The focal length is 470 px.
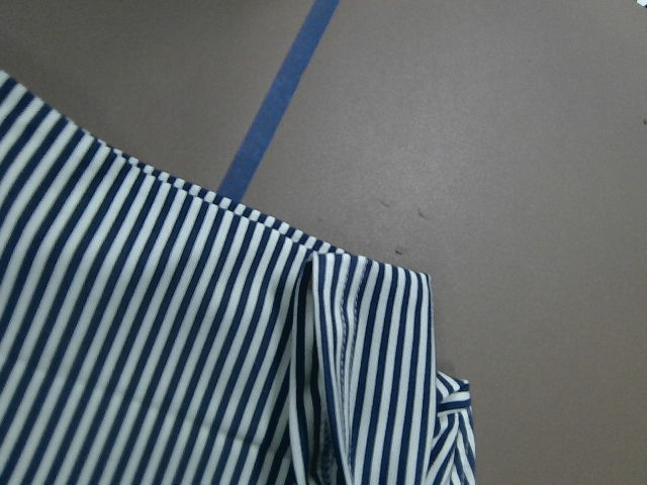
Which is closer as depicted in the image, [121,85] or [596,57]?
[121,85]

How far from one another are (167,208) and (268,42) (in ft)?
0.282

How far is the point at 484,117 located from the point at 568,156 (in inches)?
2.06

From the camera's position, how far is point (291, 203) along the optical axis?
0.186 metres

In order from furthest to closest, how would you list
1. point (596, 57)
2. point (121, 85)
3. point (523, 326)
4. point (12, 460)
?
point (596, 57) > point (523, 326) > point (121, 85) > point (12, 460)

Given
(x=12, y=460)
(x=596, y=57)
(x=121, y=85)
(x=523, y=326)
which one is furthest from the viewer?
(x=596, y=57)

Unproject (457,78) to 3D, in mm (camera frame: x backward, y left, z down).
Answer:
(-227, -64, -79)

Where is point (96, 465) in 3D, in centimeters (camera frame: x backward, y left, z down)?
(-14.6, 7.2, 7.1)

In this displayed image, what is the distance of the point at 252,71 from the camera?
0.194 meters

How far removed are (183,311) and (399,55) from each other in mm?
151

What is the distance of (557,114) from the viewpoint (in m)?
0.243

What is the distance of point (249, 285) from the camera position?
0.173 meters

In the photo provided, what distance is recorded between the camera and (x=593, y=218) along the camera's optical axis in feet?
0.774

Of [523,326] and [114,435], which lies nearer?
[114,435]

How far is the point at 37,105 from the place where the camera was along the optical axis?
0.524ft

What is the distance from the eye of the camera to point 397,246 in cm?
19.7

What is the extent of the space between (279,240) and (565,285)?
5.51 inches

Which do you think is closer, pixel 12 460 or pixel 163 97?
pixel 12 460

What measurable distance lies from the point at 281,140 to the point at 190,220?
0.051m

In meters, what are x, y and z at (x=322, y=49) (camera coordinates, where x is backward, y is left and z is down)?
(-0.207, 0.001, -0.085)

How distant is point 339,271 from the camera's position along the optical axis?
0.179 meters

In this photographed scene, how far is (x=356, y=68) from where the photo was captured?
0.210 m

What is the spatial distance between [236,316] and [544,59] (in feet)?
0.688
